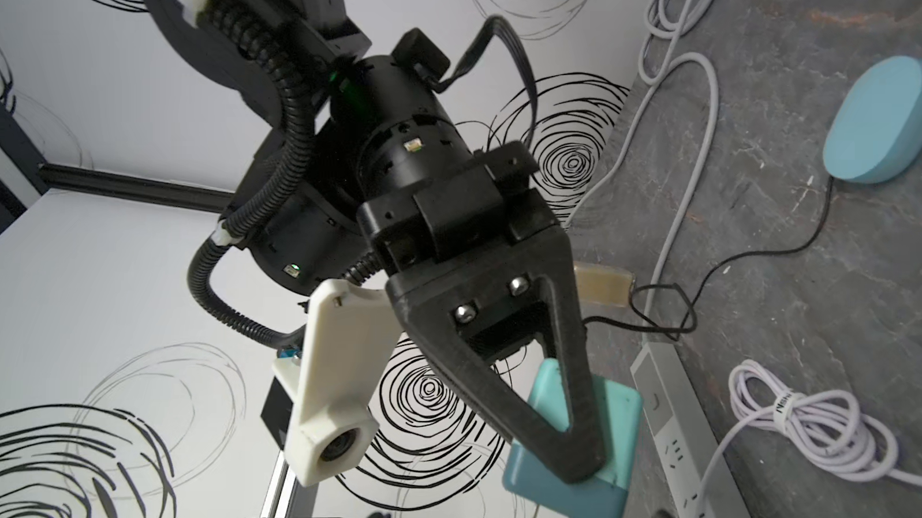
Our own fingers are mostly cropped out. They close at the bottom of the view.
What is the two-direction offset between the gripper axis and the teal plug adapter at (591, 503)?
The in-plane displacement from the gripper axis to the teal plug adapter at (591, 503) amounts to 2.4 centimetres right and 2.9 centimetres down.
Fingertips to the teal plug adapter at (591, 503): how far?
Straight-line range from the fingertips to the teal plug adapter at (591, 503): 4.4 centimetres.
